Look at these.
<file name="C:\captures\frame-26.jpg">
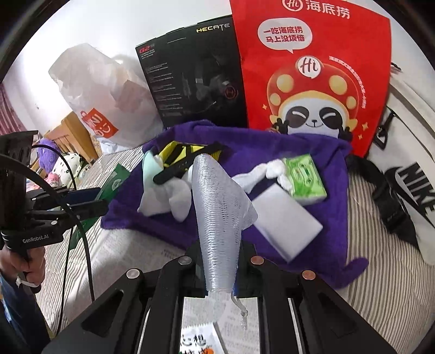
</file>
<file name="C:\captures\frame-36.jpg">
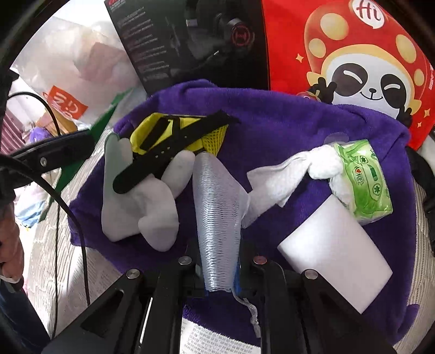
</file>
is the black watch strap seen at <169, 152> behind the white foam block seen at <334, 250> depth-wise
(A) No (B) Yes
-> (B)
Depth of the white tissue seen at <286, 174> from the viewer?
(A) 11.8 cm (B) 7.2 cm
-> (A)
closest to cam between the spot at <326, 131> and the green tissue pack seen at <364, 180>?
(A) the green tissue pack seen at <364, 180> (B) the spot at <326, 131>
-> (A)
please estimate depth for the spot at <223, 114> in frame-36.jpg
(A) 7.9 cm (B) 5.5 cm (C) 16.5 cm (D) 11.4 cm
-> (C)
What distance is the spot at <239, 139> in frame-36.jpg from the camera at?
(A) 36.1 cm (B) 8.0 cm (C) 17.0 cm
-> (C)
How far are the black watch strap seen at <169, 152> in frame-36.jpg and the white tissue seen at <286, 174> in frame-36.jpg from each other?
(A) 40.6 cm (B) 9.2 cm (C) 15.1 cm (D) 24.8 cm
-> (B)
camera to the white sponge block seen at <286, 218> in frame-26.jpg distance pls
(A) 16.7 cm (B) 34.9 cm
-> (A)
